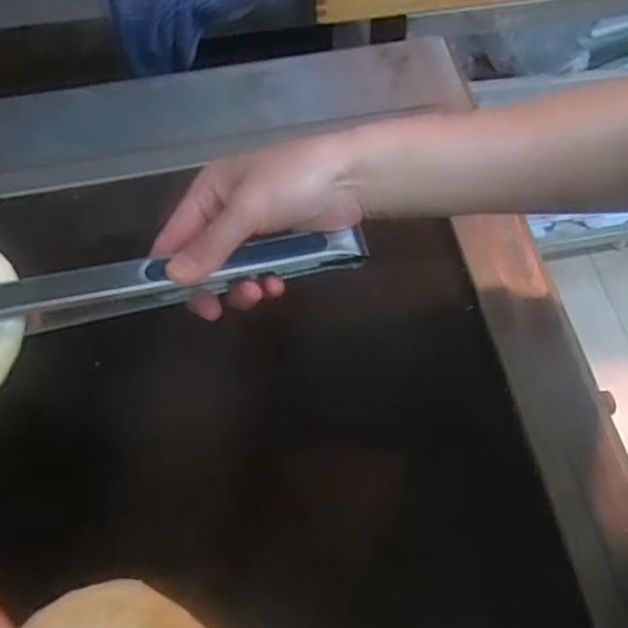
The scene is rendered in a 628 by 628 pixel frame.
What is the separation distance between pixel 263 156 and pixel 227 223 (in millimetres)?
42

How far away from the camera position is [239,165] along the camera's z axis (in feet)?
1.337

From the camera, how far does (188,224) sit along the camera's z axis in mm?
428

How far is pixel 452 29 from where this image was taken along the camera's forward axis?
34.65 inches

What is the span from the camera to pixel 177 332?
0.493 metres

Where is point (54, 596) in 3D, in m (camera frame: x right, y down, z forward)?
(-0.141, 0.154, 0.426)

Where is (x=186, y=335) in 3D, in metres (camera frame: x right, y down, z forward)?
(-0.082, 0.012, 0.492)

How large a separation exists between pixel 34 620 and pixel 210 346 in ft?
0.590

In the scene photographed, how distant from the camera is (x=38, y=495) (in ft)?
1.493

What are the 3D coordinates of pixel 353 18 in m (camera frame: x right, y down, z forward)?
(0.049, -0.348, 0.843)

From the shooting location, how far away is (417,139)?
0.402m

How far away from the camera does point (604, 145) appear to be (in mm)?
402

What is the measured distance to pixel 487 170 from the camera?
407 mm

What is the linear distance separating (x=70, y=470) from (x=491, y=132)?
0.320 meters

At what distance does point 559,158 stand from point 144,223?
29.8 centimetres

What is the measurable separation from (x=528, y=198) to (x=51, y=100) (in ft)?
1.325

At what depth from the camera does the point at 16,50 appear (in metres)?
0.882

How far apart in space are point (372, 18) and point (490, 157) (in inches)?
20.43
